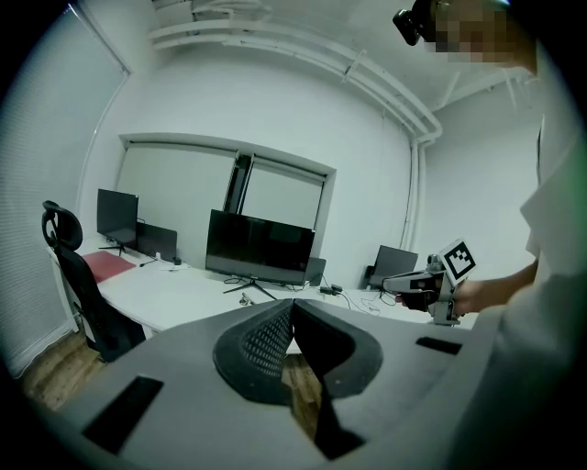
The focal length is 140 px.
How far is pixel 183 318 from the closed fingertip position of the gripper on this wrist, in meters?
0.647

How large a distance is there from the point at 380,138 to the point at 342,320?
6.212ft

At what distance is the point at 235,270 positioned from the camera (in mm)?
783

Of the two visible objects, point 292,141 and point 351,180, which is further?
point 351,180

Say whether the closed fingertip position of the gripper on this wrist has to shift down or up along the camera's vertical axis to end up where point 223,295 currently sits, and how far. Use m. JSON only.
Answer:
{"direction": "down", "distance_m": 0.298}

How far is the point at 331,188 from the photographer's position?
116.7 cm

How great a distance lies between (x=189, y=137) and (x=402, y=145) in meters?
2.354

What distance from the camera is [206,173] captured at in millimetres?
1024

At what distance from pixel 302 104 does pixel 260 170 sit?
0.753 meters

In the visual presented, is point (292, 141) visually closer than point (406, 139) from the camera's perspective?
Yes

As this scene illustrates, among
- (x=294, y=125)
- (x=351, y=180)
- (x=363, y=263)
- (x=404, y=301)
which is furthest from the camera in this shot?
(x=363, y=263)

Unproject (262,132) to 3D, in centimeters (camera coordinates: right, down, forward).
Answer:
(-23.7, -81.2, 96.0)

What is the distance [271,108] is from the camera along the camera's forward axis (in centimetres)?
95.4

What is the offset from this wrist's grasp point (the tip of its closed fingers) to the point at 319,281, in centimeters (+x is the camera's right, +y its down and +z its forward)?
(21.5, 33.8, 97.8)

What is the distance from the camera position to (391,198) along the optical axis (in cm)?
133.2

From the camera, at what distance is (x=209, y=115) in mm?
843

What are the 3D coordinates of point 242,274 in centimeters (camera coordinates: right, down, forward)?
(-30.1, 25.1, 79.6)

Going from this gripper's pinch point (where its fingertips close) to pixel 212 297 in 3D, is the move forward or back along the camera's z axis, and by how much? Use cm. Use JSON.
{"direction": "forward", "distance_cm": 54.3}

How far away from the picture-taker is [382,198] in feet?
4.254

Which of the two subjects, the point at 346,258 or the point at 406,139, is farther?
the point at 406,139

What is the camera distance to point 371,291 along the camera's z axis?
1.194 meters

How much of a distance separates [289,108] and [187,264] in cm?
154.1

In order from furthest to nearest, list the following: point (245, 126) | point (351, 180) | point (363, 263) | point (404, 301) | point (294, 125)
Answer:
point (363, 263) → point (351, 180) → point (294, 125) → point (245, 126) → point (404, 301)

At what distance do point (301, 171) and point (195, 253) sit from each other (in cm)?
120.0

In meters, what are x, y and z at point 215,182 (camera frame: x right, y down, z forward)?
(-0.653, -0.435, 1.047)

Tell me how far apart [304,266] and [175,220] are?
1.136 m

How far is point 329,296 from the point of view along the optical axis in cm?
95.3
